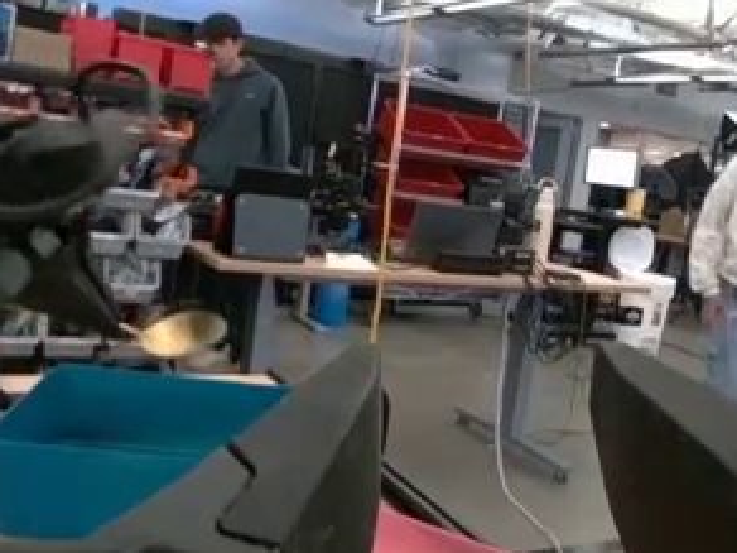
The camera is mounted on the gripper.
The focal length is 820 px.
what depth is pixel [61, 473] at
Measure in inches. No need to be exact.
21 in, roughly.
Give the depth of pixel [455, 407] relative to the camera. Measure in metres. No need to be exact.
Roughly 3.90 m from the viewpoint.
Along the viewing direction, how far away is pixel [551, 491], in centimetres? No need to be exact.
Estimated at 299 cm.
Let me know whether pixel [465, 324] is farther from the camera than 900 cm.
no
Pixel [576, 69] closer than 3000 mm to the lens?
no
